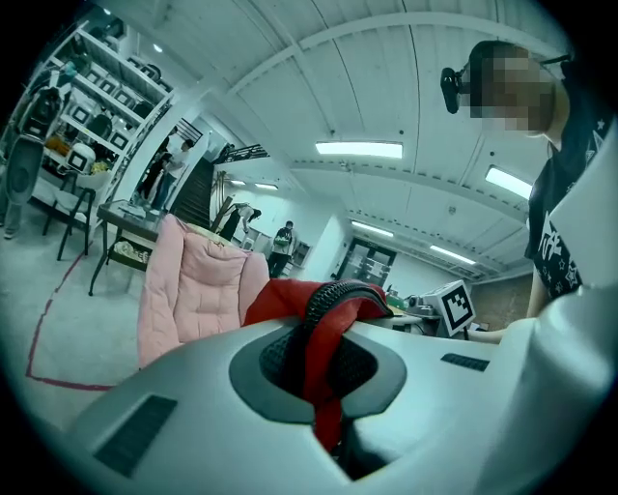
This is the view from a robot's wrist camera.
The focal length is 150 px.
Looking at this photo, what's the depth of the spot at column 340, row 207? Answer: 4.09 m.
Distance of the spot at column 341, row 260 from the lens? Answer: 5.16 m.
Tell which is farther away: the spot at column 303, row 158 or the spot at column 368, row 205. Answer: The spot at column 368, row 205.
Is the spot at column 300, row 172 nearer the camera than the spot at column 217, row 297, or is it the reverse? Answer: The spot at column 217, row 297.
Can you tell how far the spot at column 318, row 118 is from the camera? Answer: 1.83 m.
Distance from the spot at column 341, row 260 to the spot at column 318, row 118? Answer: 4.30 m.
